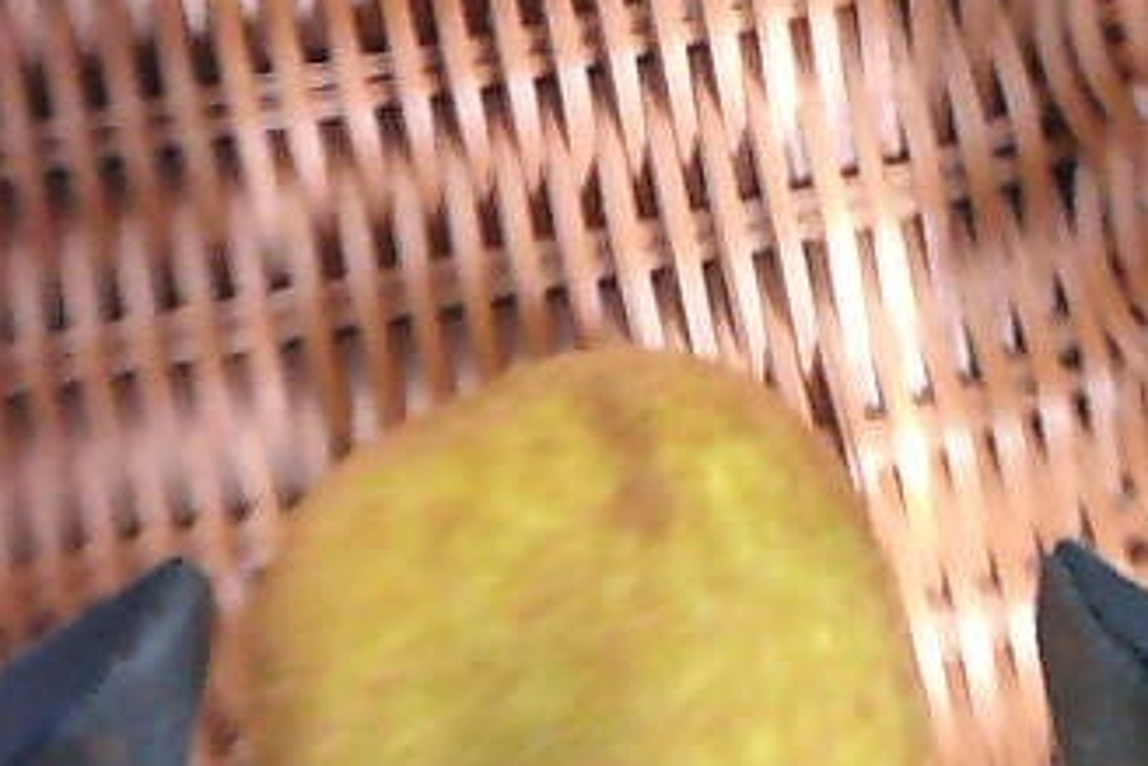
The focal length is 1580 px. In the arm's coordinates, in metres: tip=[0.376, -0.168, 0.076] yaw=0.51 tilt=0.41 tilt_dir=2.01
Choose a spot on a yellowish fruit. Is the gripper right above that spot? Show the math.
Yellowish fruit: at (593, 725)
Spot straight below the gripper: (640, 596)
Offset right in the picture ≈ -0.003 m
Offset up in the picture ≈ -0.007 m
Picture right, in the arm's axes = (cos(yaw), sin(yaw)) = (cos(0.51), sin(0.51)) = (0.873, 0.488)
Picture up, in the arm's axes = (-sin(yaw), cos(yaw)) = (-0.488, 0.873)
Move = offset right · picture right + offset up · picture up = -0.003 · (0.873, 0.488) + (-0.007) · (-0.488, 0.873) = (0.001, -0.008) m
Goal = tip + move = (0.376, -0.168) + (0.001, -0.008) = (0.377, -0.176) m
Distance to move = √(0.001² + (-0.008)²) = 0.008 m
Lined up (within 0.02 m)? 0.008 < 0.02, so yes
